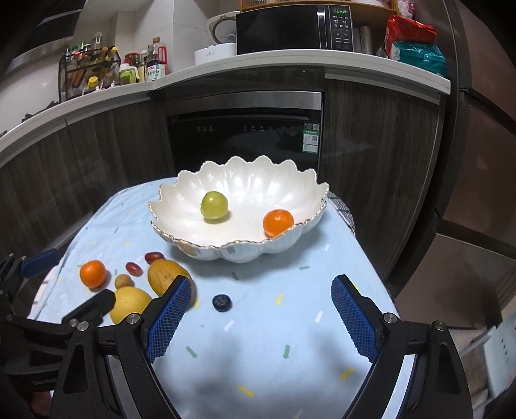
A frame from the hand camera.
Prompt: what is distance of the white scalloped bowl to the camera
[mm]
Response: The white scalloped bowl sits about 406 millimeters away.

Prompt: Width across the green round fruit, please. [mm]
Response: Just about 45 millimeters.

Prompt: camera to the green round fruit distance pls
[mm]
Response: Close to 310 millimeters.

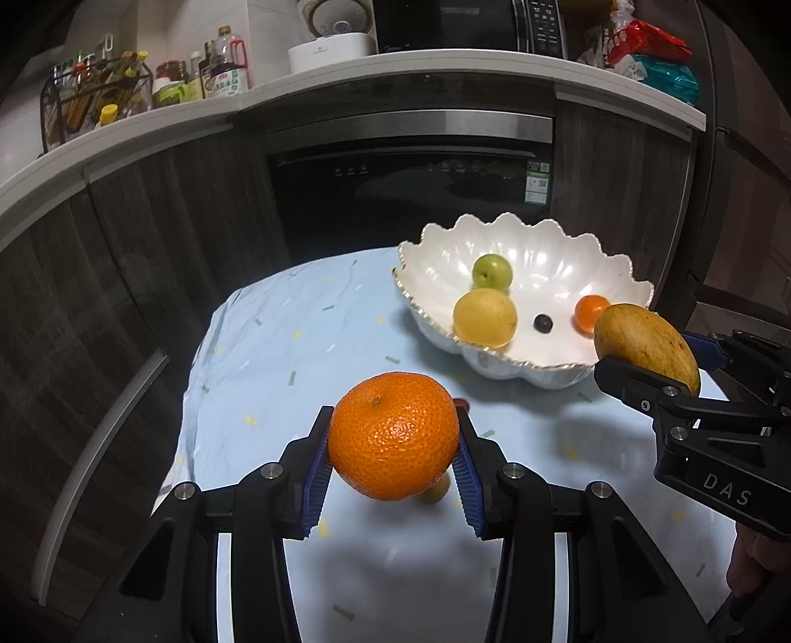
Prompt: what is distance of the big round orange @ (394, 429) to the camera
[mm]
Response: The big round orange @ (394, 429) sits about 87 millimeters away.

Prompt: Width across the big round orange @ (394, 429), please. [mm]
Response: Just about 42 millimeters.

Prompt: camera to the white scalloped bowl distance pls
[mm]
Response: Close to 355 millimeters.

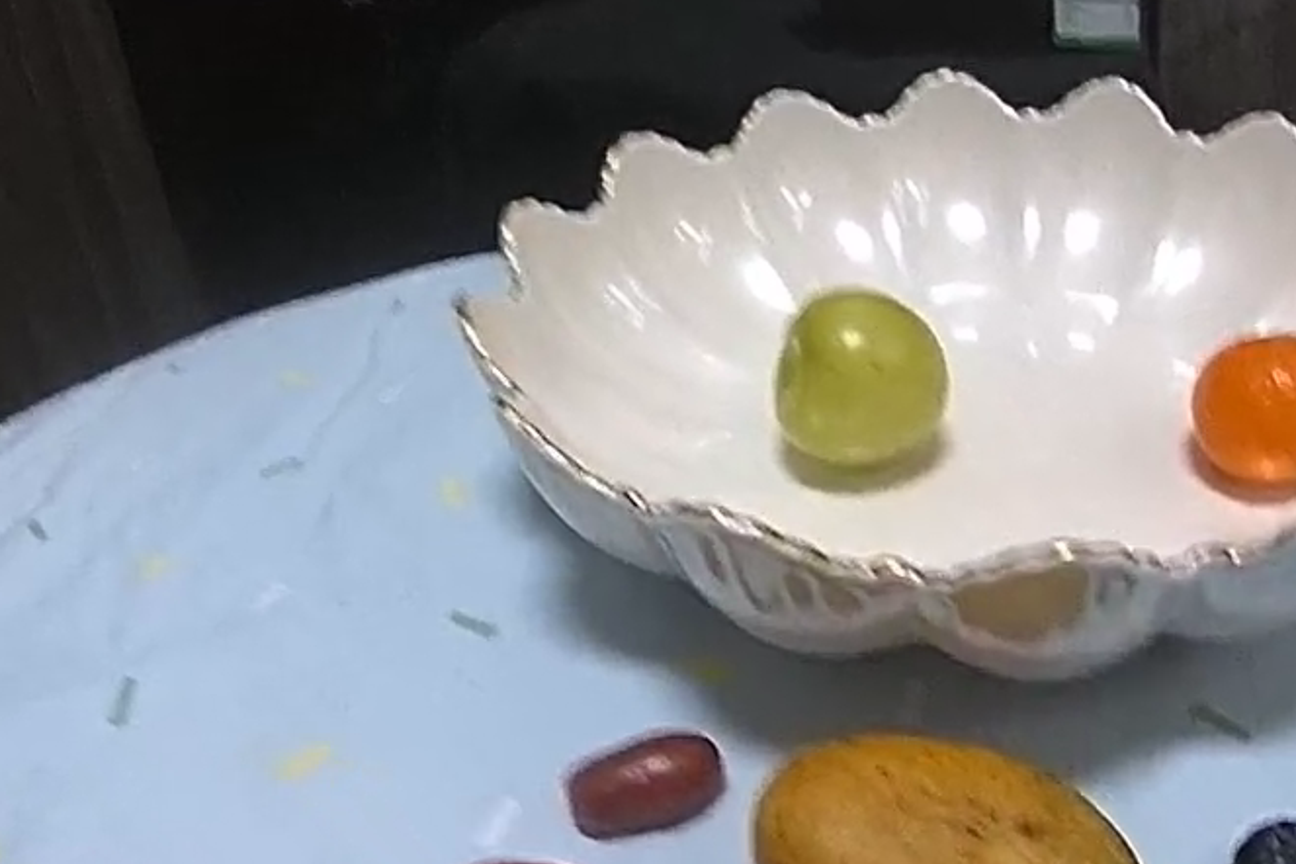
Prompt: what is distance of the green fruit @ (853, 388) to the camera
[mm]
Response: The green fruit @ (853, 388) sits about 304 millimeters away.

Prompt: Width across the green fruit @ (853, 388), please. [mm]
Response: Just about 46 millimeters.

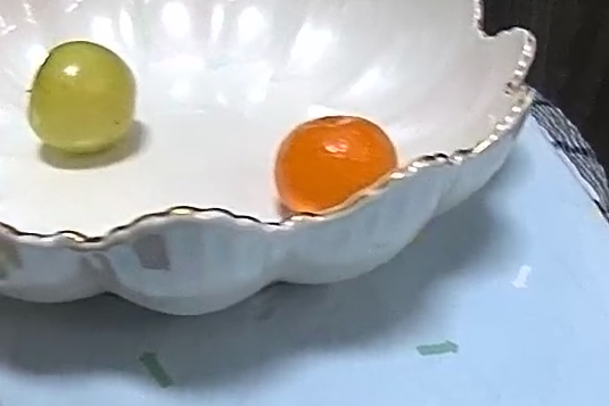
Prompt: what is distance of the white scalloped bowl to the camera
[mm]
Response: The white scalloped bowl sits about 365 millimeters away.

